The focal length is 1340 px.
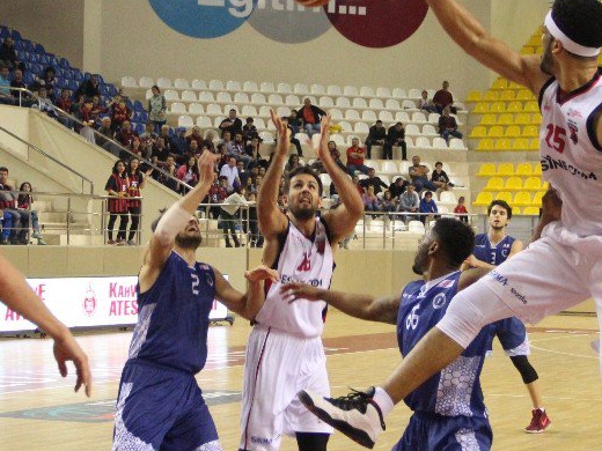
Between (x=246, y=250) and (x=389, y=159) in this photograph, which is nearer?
(x=246, y=250)

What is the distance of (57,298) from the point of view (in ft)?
62.7

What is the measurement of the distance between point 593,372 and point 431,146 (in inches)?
591

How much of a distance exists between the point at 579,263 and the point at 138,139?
21.8 m

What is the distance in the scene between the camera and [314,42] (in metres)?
32.2

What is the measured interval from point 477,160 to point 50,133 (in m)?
10.8

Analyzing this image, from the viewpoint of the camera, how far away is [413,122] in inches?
1251

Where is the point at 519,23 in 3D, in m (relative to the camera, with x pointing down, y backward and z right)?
(-5.17, -34.19, 5.59)

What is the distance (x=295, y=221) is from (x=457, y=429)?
7.23 ft

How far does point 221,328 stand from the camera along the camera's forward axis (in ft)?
70.0

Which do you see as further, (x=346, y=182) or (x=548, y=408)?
(x=548, y=408)

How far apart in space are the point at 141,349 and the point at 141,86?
2402 cm

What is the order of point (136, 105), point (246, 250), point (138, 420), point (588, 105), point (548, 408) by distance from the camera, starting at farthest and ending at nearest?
1. point (136, 105)
2. point (246, 250)
3. point (548, 408)
4. point (138, 420)
5. point (588, 105)

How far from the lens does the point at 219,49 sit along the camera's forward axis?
31542 mm

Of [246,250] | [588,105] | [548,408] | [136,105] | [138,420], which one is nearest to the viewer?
[588,105]

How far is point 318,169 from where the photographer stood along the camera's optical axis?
25.6 m

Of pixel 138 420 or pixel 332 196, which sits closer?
pixel 138 420

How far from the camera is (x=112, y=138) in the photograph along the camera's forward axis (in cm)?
2648

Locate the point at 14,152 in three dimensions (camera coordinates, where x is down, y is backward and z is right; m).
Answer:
(-1.33, -24.23, -5.18)

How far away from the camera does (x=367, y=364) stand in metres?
16.7

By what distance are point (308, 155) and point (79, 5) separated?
6488mm

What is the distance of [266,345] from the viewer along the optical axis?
699 centimetres

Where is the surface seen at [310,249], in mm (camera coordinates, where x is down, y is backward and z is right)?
(126, -7090, 52)
